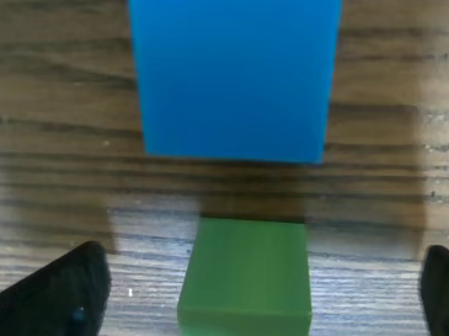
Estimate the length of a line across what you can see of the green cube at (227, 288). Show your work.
Real span ≈ 2.6 cm
Edge pixels: (182, 288), (309, 288)
Span in the image = 309 − 182 = 127 px
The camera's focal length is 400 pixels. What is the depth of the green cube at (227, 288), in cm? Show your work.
Depth = focal length × real span ÷ span in the image = 400 × 2.6 ÷ 127 = 8.2 cm
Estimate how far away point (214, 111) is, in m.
0.057
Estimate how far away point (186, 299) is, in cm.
7.8
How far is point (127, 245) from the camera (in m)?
0.105
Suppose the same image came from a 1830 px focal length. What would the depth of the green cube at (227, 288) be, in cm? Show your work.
Depth = focal length × real span ÷ span in the image = 1830 × 2.6 ÷ 127 = 37.5 cm
